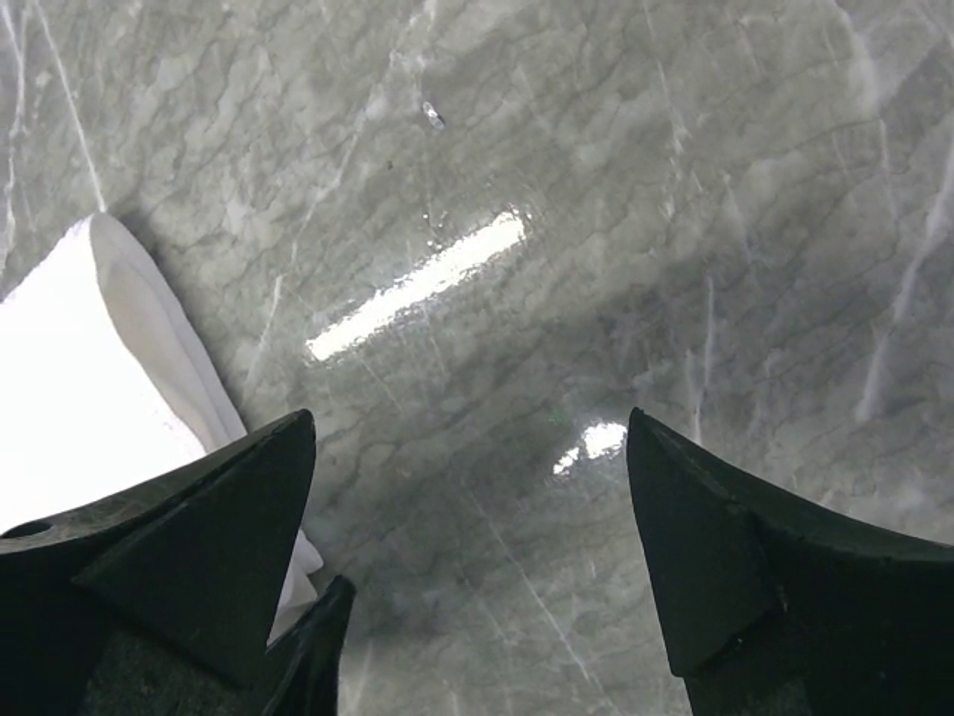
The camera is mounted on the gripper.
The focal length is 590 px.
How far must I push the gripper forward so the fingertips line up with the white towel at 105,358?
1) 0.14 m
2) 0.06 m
2
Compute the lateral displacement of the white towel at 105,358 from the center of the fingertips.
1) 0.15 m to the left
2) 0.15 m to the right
1
